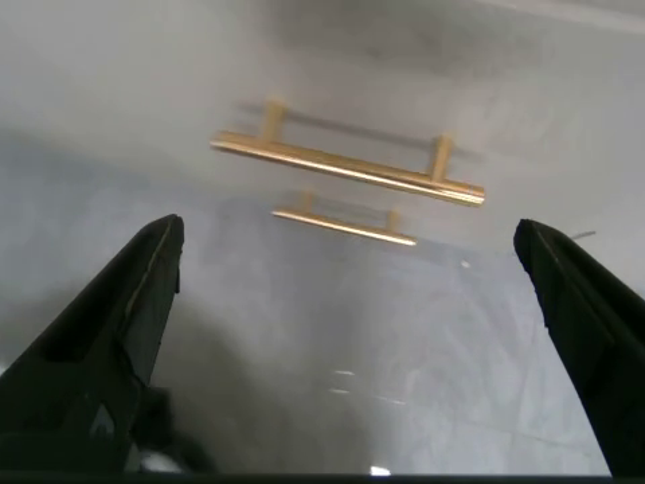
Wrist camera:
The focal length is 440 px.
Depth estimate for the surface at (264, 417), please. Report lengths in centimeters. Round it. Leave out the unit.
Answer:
63
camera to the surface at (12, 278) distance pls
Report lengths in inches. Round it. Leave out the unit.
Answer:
26
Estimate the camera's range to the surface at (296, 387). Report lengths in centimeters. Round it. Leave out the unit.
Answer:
63
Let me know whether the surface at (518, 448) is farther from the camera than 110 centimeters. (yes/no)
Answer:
No
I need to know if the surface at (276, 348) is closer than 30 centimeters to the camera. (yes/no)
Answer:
No
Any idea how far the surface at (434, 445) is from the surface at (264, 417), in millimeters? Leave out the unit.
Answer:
243
